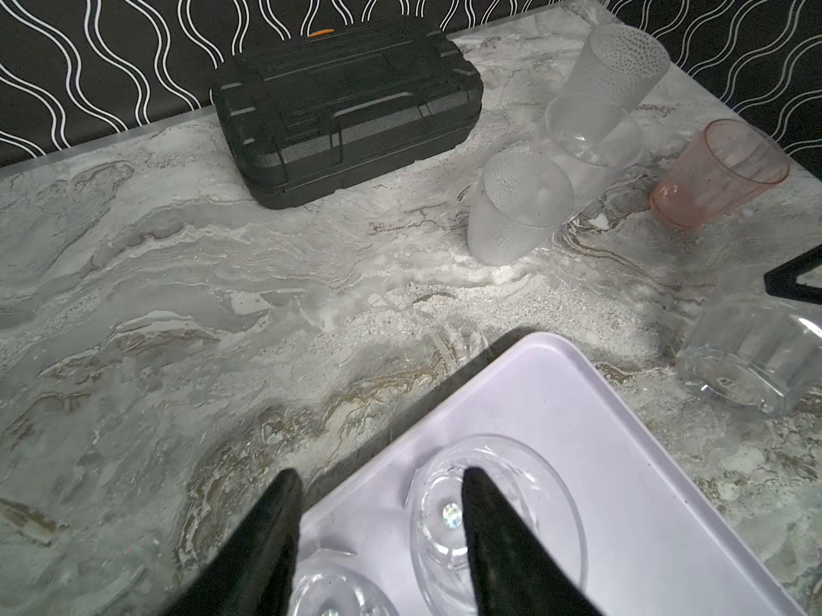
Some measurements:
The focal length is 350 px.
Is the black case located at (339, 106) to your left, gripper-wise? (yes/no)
Yes

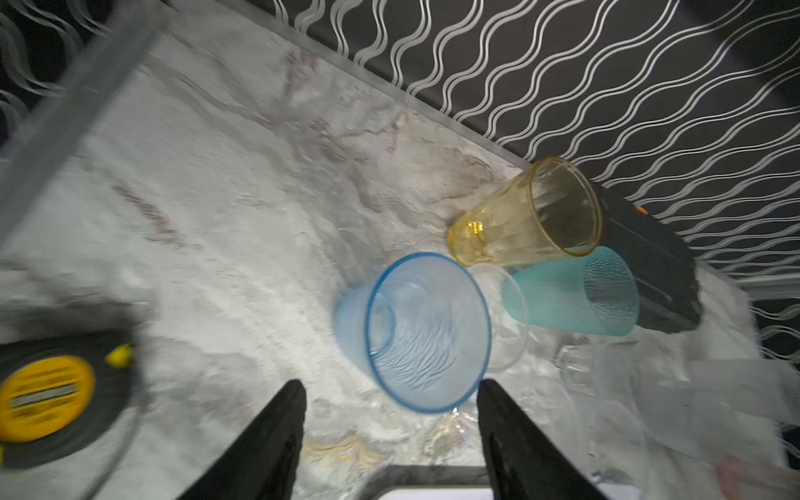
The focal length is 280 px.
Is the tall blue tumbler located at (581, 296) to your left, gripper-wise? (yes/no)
No

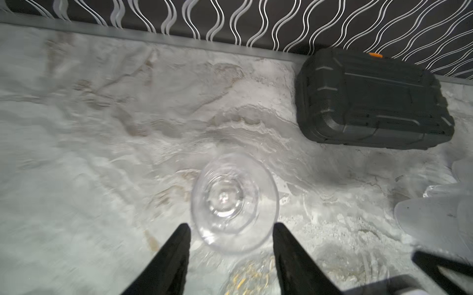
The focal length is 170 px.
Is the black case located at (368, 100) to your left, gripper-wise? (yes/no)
No

